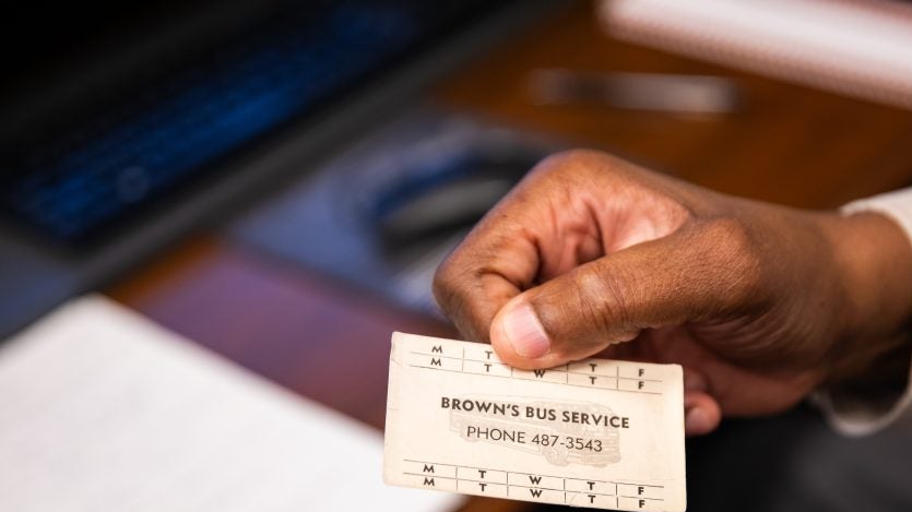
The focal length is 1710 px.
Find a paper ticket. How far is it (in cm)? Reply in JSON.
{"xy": [534, 428], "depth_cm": 44.5}
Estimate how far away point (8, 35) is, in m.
0.685
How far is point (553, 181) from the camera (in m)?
0.490
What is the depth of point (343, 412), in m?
0.581
